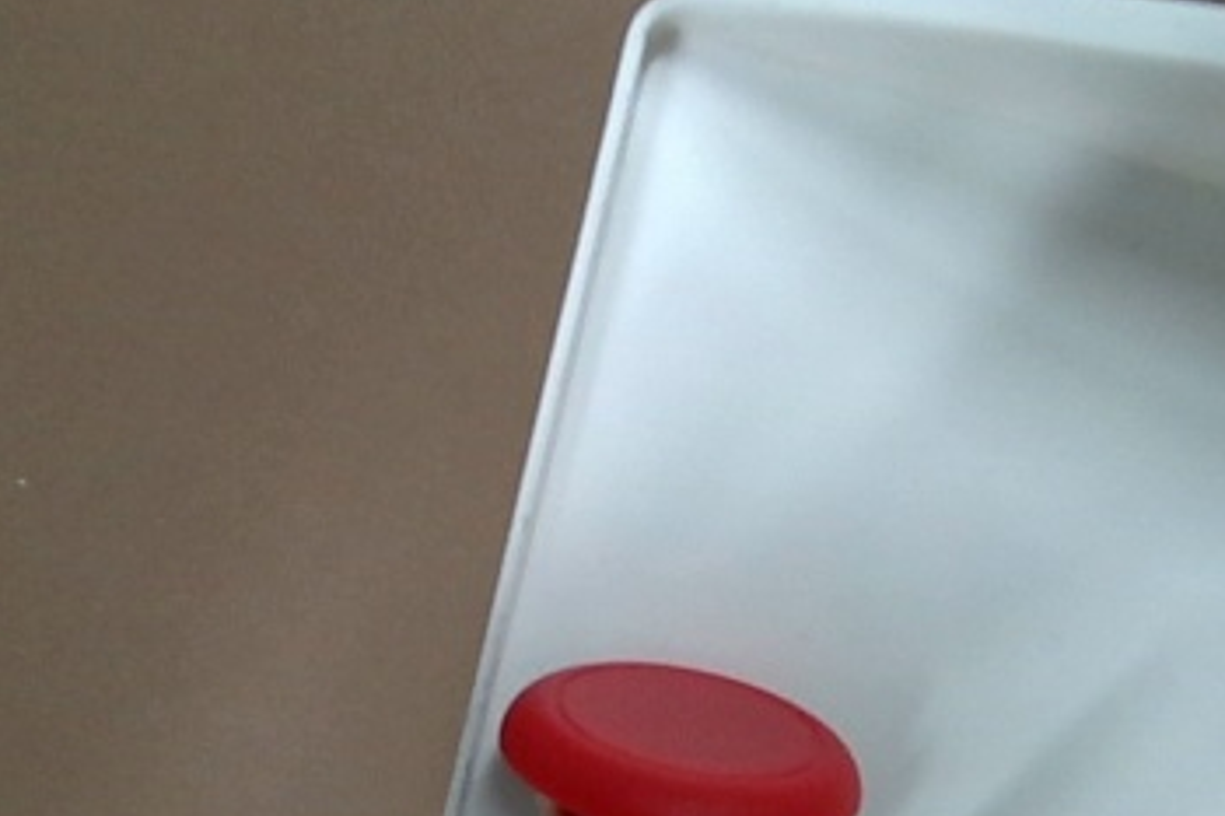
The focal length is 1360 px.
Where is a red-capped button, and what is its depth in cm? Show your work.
Position in the image: (687, 765)
Edges: (500, 736), (858, 805)
Span in pixels = √((858 - 500)² + (805 - 736)²) = 365 px
Actual span ≈ 4.0 cm
Distance = focal length × actual span / span in pixels = 1360 × 4.0 / 365 = 14.9 cm
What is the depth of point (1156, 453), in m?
0.17
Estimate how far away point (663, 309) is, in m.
0.16
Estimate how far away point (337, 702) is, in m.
0.32
